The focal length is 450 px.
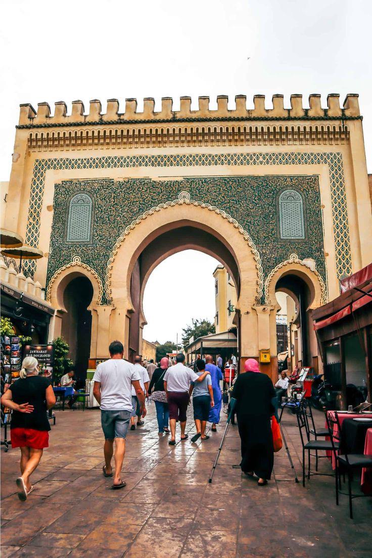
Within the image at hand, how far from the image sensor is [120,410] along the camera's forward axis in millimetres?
4785

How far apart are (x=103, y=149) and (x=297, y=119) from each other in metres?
6.75

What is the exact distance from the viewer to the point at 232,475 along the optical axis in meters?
5.18

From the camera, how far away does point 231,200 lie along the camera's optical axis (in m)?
14.9

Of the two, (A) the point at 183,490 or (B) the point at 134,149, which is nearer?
(A) the point at 183,490

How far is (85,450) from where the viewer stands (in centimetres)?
653

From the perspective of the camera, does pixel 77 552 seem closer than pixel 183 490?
Yes

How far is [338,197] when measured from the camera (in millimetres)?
14781

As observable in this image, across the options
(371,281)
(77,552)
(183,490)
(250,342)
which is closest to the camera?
(77,552)

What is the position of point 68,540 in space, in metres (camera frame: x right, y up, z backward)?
(-0.85, -1.88, -3.23)

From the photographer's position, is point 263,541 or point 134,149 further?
point 134,149

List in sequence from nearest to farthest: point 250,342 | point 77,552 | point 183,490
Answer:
1. point 77,552
2. point 183,490
3. point 250,342

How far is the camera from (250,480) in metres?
4.99

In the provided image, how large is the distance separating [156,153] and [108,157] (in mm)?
1671

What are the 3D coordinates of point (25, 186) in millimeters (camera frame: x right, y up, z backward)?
(-5605, 3213, -15656)

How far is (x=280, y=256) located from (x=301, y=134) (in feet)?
14.4

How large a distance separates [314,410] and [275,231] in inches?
221

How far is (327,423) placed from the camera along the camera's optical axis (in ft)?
16.3

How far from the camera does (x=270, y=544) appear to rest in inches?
125

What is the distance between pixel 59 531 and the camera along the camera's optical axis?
339 cm

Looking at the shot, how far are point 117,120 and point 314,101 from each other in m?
6.87

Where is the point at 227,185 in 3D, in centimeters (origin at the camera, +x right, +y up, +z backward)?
(140, 314, -1504)

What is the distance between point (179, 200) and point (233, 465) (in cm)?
1060
